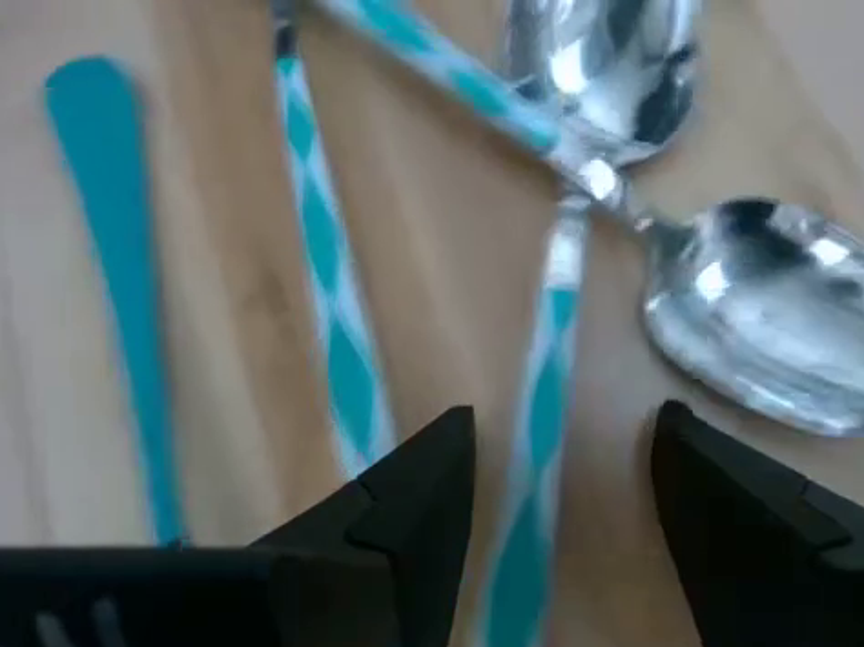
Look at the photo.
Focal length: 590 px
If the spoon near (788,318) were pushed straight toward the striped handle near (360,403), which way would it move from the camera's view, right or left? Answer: left
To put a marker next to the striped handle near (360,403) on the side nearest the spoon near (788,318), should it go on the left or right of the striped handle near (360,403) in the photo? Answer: right
